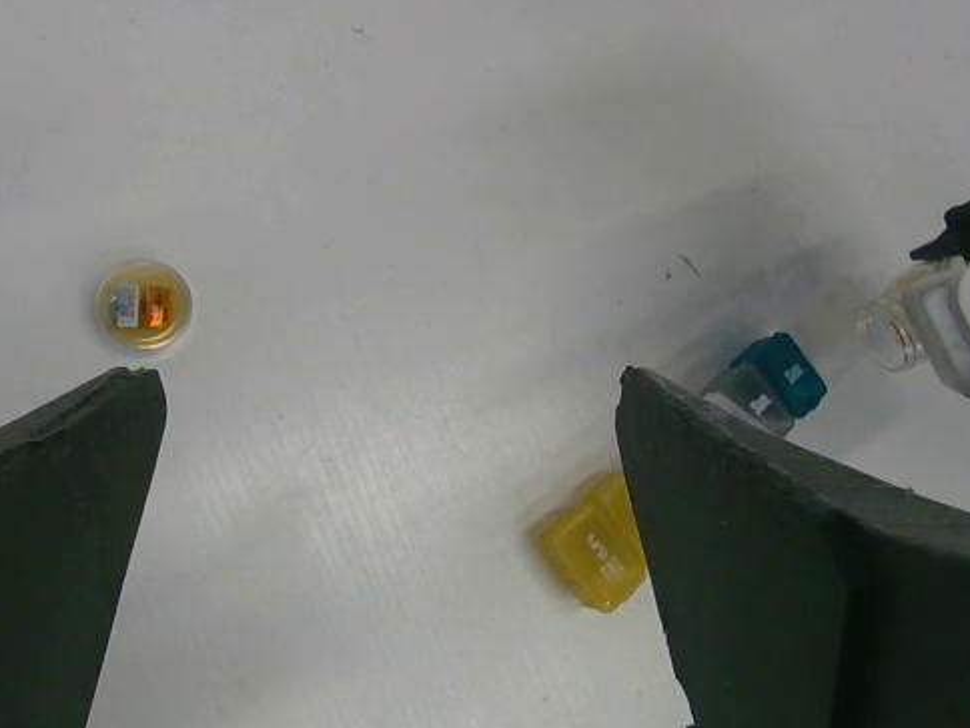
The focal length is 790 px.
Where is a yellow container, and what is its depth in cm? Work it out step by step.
Pixel: (598, 542)
Endpoints: (569, 503), (638, 588)
Apparent size = √((638 - 569)² + (588 - 503)²) = 109 px
Actual size ≈ 4.5 cm
Depth = focal length · actual size / apparent size = 790 · 4.5 / 109 = 32.6 cm
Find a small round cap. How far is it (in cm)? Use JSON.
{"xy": [145, 307], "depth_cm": 32.6}
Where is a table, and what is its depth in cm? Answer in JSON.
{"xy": [443, 101], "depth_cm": 41.1}
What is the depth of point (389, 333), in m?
0.365
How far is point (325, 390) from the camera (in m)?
0.350
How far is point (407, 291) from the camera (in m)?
0.374
